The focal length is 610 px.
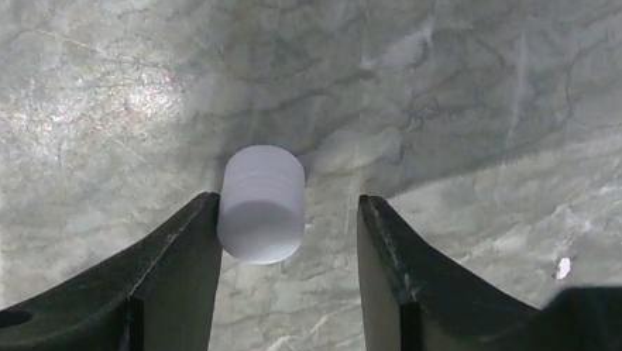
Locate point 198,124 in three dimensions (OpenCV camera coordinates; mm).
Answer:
(-27, -12, 144)

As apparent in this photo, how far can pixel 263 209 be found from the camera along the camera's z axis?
13.7 centimetres

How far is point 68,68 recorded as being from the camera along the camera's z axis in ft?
0.44

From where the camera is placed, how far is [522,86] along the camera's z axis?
139 mm

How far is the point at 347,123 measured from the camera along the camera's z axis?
0.14m

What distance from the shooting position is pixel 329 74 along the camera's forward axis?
13.7 cm

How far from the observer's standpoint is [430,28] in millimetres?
131

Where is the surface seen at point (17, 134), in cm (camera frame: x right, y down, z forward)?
(-7.0, -1.0, 14.6)

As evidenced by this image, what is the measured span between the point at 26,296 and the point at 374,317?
11.7cm

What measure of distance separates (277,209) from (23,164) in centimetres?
6.6

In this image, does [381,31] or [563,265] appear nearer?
[381,31]

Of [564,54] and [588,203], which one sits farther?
[588,203]

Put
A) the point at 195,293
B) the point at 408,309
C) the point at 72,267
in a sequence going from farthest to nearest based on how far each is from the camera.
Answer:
the point at 72,267, the point at 195,293, the point at 408,309

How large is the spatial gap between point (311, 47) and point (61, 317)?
0.08m

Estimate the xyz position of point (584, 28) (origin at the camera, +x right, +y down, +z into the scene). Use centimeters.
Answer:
(6.0, -3.2, 13.1)

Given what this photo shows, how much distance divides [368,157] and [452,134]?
2.1cm

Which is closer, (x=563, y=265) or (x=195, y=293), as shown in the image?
(x=195, y=293)

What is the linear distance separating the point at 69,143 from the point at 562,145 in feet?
0.39

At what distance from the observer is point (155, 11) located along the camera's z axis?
128 millimetres

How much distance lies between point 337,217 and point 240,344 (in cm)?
5.8

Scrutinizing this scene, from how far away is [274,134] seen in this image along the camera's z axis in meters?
0.15

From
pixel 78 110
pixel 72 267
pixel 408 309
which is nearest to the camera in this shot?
pixel 408 309

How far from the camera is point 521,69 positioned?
0.448ft
